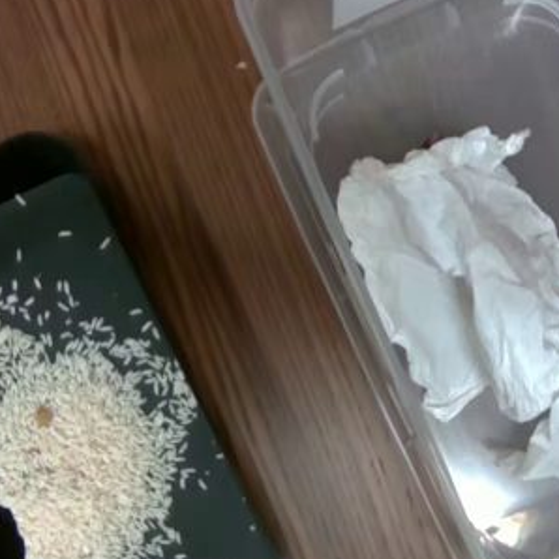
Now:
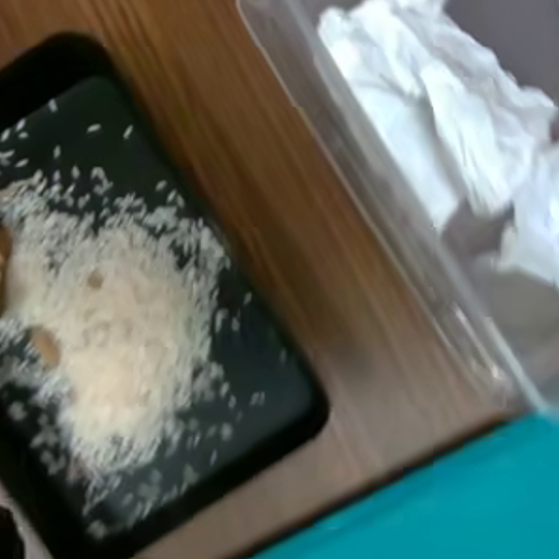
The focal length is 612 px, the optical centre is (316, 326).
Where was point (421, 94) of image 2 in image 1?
[461, 275]
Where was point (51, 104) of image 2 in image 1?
[18, 198]
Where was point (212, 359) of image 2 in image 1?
[170, 523]
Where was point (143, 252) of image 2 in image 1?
[105, 388]
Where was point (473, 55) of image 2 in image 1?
[528, 220]
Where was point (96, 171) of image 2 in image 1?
[61, 286]
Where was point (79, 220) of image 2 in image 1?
[34, 340]
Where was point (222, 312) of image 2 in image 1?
[188, 471]
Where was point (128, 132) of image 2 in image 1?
[105, 244]
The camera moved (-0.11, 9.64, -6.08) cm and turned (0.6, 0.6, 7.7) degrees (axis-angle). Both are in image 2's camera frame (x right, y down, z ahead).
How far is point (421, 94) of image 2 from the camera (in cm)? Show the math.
Same point in image 1: (461, 275)
Lens distortion: small
Corrected for the turn = (461, 275) rotated by (-0.6, -0.6, -7.7) degrees = (446, 263)
Shift in y = 263 - 94 = 169 px
Pixels from centre = 263 - 326 = -63 px
Depth = (focal length · move down - pixels from centre · move ahead) / shift = (612 · 9.64 - (-63) · (-6.08)) / 169 = (5899.68 - 383.04) / 169 = 5516.64 / 169 = 32.6 cm
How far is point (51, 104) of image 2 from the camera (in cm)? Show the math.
Same point in image 1: (18, 198)
Lens distortion: small
Corrected for the turn = (18, 198) rotated by (-0.6, -0.6, -7.7) degrees = (-4, 246)
Shift in y = 246 - 104 = 142 px
Pixels from centre = 246 - 326 = -80 px
Depth = (focal length · move down - pixels from centre · move ahead) / shift = (612 · 9.64 - (-80) · (-6.08)) / 142 = (5899.68 - 486.4) / 142 = 5413.28 / 142 = 38.1 cm
